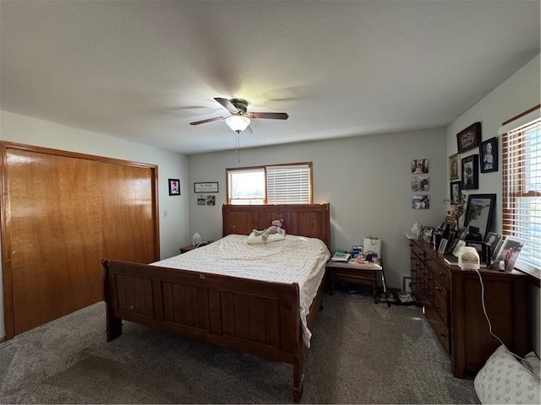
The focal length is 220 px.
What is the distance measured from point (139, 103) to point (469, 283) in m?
3.31

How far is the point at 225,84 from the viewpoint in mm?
1851

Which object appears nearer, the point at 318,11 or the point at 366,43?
the point at 318,11

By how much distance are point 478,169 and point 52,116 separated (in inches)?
182

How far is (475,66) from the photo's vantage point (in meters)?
1.65

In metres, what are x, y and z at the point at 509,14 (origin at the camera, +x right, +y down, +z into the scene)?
(1.28, -1.00, 1.19)

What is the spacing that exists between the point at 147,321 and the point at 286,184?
9.26ft

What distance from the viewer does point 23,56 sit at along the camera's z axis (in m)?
1.46

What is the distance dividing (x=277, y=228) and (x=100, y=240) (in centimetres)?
267

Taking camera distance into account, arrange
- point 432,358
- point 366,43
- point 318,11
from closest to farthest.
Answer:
point 318,11, point 366,43, point 432,358

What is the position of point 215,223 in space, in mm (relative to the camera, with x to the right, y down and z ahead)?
(-1163, 435, 4664)

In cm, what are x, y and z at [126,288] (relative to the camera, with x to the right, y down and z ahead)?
(-148, 88, 228)

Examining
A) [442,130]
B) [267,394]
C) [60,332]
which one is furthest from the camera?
[442,130]

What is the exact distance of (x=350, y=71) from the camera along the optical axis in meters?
1.70

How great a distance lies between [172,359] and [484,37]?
3.35m

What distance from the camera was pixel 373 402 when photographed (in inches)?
61.5

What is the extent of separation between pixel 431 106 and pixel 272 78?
1.84 m

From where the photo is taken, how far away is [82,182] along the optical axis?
3.04 m

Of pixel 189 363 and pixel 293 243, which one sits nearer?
pixel 189 363

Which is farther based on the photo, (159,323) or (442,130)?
(442,130)

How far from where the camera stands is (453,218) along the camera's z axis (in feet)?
8.36

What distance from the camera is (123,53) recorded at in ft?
4.79

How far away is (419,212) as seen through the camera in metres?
3.30
